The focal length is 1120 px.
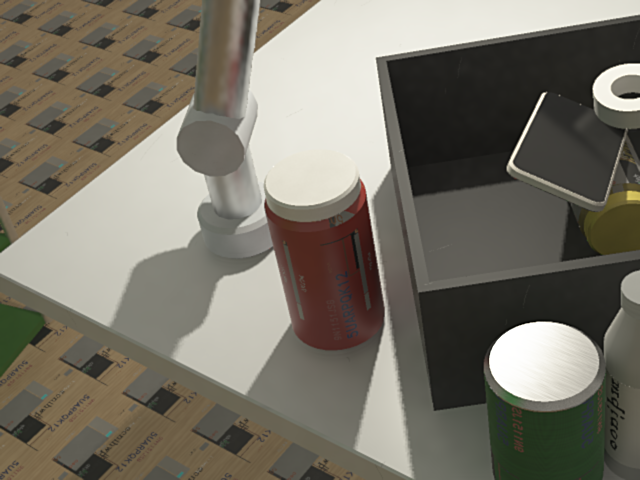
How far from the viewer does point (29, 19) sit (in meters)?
2.83

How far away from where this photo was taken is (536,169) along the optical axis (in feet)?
2.68

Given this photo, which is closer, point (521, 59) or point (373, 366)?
point (373, 366)

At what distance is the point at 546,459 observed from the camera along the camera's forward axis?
0.69 metres

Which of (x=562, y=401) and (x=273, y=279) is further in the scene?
(x=273, y=279)

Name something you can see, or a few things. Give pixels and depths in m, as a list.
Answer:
- can [546, 404]: 0.663 m
- phone [568, 152]: 0.854 m

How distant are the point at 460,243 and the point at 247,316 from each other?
0.622 ft

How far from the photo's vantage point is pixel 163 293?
3.137 ft

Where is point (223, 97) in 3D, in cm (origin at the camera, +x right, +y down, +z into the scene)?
(-7.6, -11.2, 87.9)

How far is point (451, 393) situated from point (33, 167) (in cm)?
168.7

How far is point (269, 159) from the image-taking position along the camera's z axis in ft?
3.55

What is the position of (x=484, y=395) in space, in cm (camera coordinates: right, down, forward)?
(11.9, 11.2, 80.5)

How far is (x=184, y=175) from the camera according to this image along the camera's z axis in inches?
42.61

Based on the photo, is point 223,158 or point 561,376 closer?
point 561,376

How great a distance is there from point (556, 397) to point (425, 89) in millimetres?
391

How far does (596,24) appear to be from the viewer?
95.1 cm

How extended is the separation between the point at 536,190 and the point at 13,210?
1470 mm

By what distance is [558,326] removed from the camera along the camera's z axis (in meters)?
0.71
